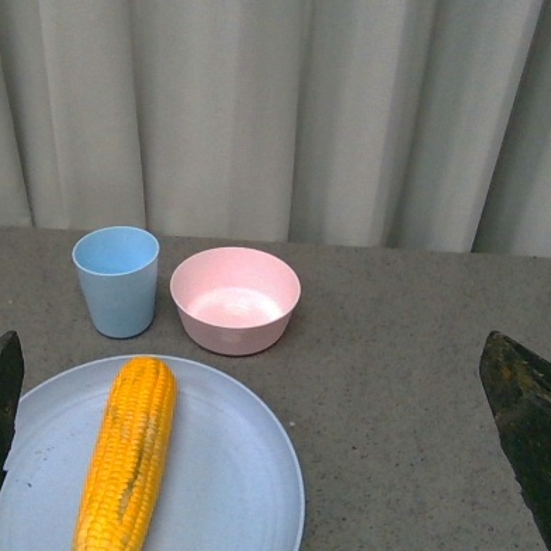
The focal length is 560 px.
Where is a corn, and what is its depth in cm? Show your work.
Location: (127, 467)
Opposite edges: (95, 449), (163, 466)
Apparent size = √((163 - 95)² + (466 - 449)²) = 70 px
Physical size ≈ 4.6 cm
Depth = focal length · physical size / apparent size = 560 · 4.6 / 70 = 36.8 cm
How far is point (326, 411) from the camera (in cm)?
44.5
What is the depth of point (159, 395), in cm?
40.0
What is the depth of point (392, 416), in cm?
44.0
